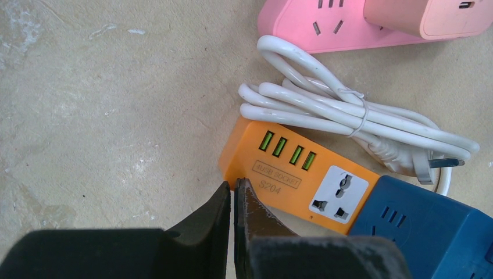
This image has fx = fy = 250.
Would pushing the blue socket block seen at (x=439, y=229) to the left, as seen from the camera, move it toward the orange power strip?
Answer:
Yes
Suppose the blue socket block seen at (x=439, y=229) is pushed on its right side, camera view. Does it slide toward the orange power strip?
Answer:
Yes
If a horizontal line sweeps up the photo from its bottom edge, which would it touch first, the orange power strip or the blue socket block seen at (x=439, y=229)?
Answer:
The blue socket block
